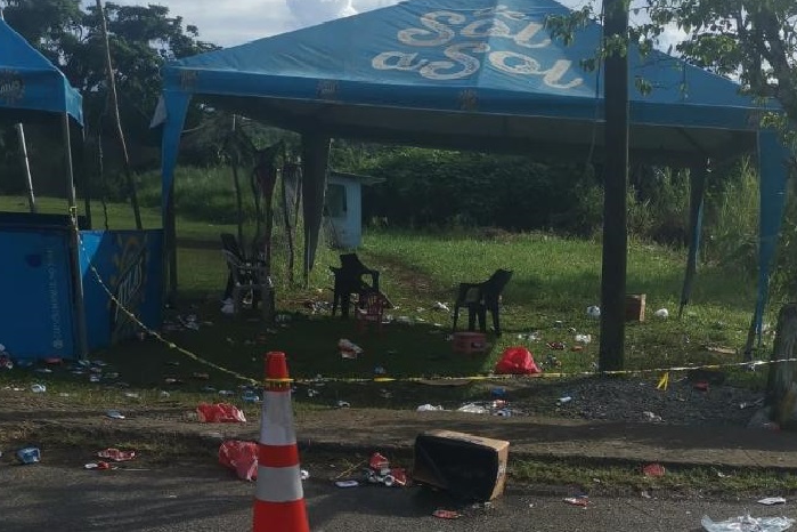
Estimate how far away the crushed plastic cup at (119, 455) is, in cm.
650.4
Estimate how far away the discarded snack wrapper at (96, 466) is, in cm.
630.5
